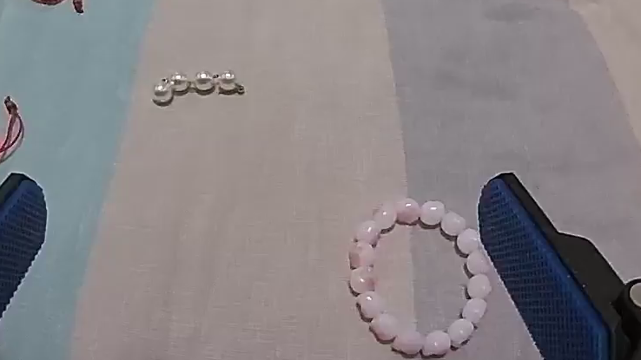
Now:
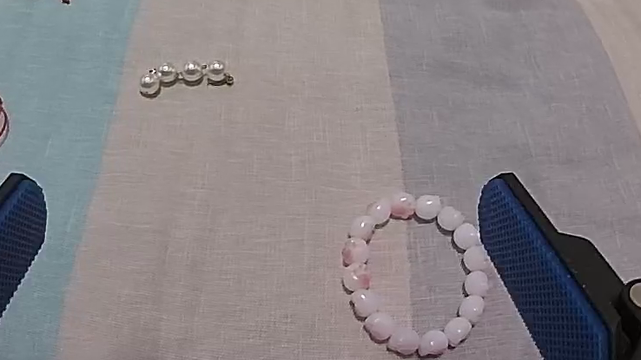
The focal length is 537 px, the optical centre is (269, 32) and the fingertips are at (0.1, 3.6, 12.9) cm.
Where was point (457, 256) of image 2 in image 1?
[460, 260]
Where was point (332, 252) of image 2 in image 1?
[337, 255]
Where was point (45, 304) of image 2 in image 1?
[57, 305]
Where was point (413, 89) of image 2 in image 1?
[415, 98]
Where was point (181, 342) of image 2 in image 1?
[190, 341]
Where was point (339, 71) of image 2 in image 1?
[345, 80]
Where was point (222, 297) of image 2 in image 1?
[230, 299]
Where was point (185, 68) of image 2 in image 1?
[197, 77]
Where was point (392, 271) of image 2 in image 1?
[395, 273]
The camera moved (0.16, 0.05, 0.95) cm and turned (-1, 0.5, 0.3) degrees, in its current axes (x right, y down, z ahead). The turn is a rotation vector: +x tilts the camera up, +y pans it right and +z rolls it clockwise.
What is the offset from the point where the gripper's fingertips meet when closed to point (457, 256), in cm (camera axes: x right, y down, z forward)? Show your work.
In image 1: (460, 260)
Lens distortion: too large to triangulate
Depth by eye ~ 21.3 cm
Right of the camera ~ 8.4 cm
Down from the camera ~ 10.0 cm
Offset = (right, down, depth) - fingertips = (8.4, 10.0, 21.3) - (0.1, 3.6, 12.9) = (8.3, 6.4, 8.4) cm
Between the fingers? no
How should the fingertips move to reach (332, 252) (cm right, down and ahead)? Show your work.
In image 1: (337, 255)
Lens distortion: too large to triangulate
Depth by eye ~ 21.8 cm
Right of the camera ~ 2.7 cm
Down from the camera ~ 9.5 cm
Offset = (right, down, depth) - fingertips = (2.7, 9.5, 21.8) - (0.1, 3.6, 12.9) = (2.6, 5.9, 8.9) cm
Between the fingers? no
